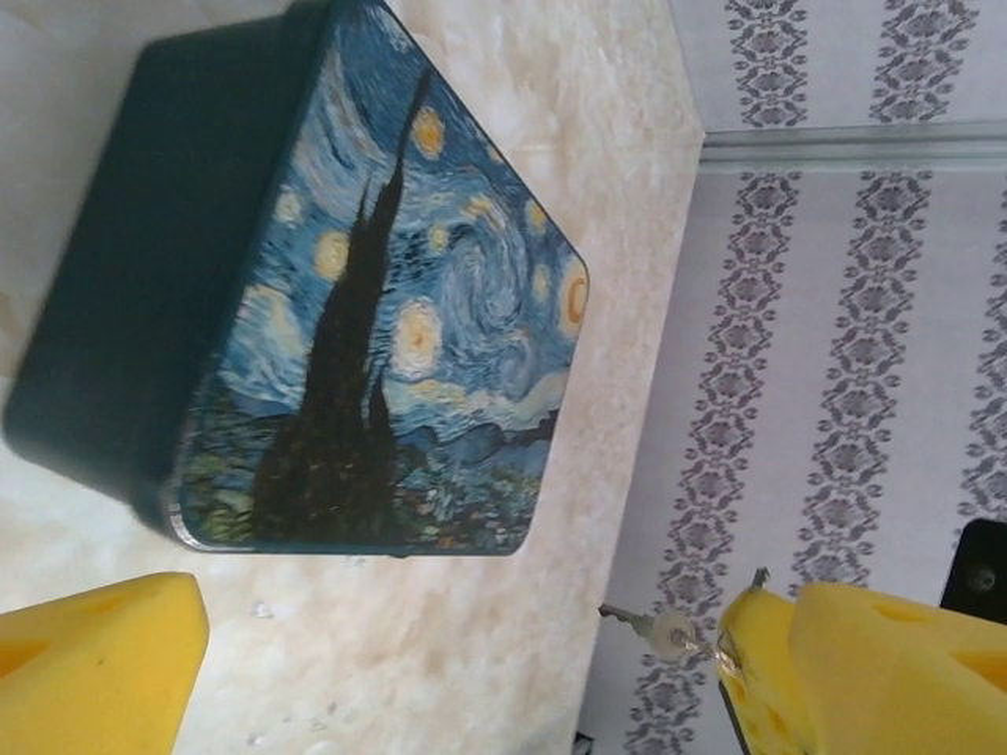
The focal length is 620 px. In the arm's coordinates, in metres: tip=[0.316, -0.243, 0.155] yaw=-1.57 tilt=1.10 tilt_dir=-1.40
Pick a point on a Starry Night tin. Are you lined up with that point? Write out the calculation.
Starry Night tin: at (306, 338)
Going straight down, the gripper lands at: (209, 509)
Gap right in the image ≈ 0.029 m
Gap up in the image ≈ 0.029 m
Image right, in the arm's axes = (cos(yaw), sin(yaw)) = (cos(-1.57), sin(-1.57)) = (0.001, -1.000)
Image up, in the arm's axes = (-sin(yaw), cos(yaw)) = (1.000, 0.001)
Move = gap right * image right + gap up * image up = 0.029 * (0.001, -1.000) + 0.029 * (1.000, 0.001) = (0.029, -0.029) m
Goal = tip + move = (0.316, -0.243) + (0.029, -0.029) = (0.345, -0.272) m
Length of the move = sqrt(0.029^2 + (-0.029)^2) = 0.041 m
Lined up (within 0.02 m)? 0.041 >= 0.02, so no
